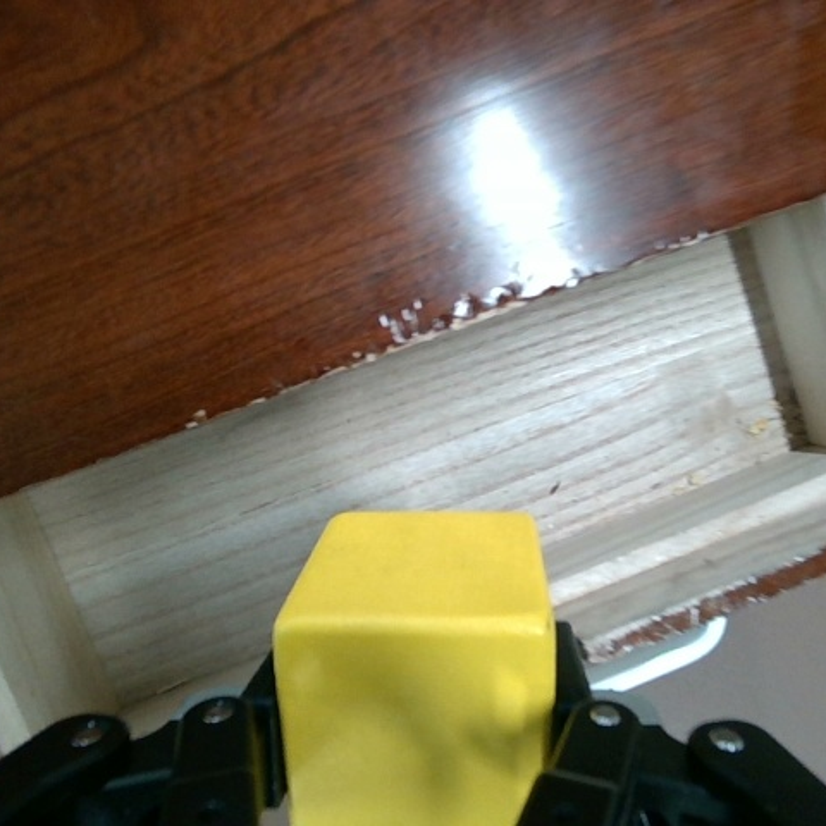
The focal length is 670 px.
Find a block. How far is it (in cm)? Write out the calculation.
Pixel: (413, 627)
Opposite edges: (276, 669), (553, 669)
Size in pixels = 553 - 276 = 277 px
True size: about 4.9 cm
Depth = focal length * true size / size in pixels = 670 * 4.9 / 277 = 11.9 cm
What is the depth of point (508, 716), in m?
0.118
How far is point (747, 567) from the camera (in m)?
0.216
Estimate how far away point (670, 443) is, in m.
0.275
